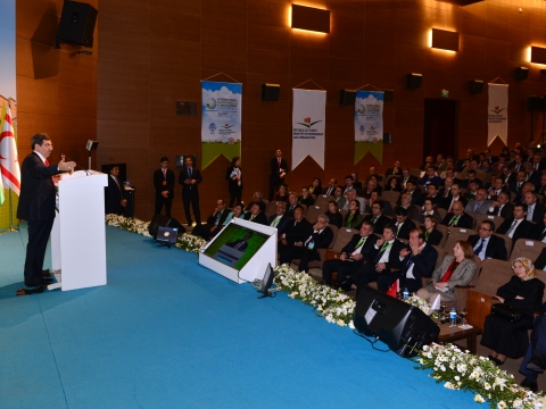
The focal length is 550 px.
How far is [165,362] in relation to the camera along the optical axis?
384 cm

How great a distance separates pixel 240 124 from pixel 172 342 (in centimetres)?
1039

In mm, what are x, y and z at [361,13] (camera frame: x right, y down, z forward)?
(2484, -5407, 15680)

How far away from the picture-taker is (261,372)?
3.74 metres

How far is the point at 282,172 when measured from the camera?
14.0 metres

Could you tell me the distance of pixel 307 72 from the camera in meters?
15.0

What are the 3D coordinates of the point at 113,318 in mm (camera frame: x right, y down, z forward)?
(-1363, 975, 4692)

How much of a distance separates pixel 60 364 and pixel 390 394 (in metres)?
2.21

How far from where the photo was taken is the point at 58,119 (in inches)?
409

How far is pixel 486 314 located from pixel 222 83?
986cm

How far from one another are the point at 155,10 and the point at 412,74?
25.8ft

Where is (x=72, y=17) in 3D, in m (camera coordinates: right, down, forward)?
(-3.65, -3.40, 9.97)

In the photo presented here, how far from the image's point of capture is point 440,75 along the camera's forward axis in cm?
1736

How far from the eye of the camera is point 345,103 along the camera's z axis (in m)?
15.6

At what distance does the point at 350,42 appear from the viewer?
1562 cm

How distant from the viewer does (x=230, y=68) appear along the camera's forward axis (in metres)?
13.8

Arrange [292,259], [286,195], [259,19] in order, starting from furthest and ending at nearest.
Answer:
[259,19] → [286,195] → [292,259]

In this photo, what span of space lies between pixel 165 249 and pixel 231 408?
15.4 feet

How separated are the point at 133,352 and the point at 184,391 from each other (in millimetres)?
734

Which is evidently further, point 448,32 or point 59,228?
point 448,32

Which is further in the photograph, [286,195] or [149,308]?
[286,195]

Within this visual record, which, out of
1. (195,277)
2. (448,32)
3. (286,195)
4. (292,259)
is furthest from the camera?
(448,32)

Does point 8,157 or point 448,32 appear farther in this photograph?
point 448,32
